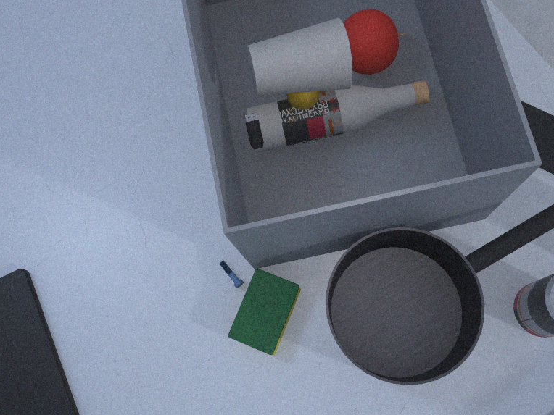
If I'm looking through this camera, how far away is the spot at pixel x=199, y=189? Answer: approx. 80.8 cm
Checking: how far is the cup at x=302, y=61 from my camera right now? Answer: approx. 65.0 cm
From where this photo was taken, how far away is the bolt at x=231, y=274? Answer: approx. 76.4 cm
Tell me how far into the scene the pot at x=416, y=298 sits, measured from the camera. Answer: approx. 74.1 cm
